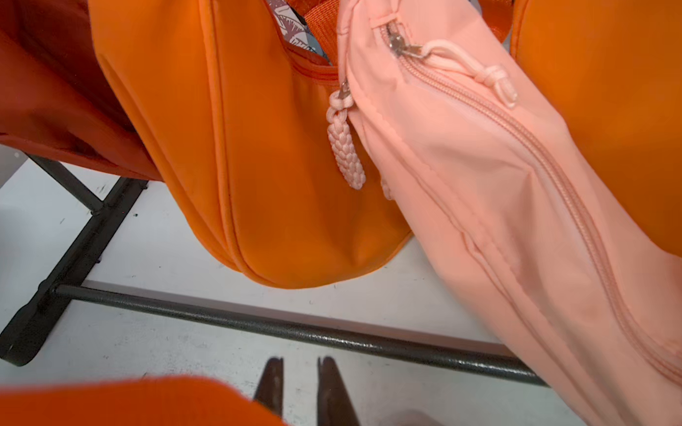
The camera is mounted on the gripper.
### Checking: how far is the point at [347, 420] from my camera right now? No need to be exact.
74mm

### What is the distance between the camera and the point at [74, 125]? No need to be exact.
128mm

### Tell me the distance from the camera to the point at [230, 115]. No need to be exact.
127mm

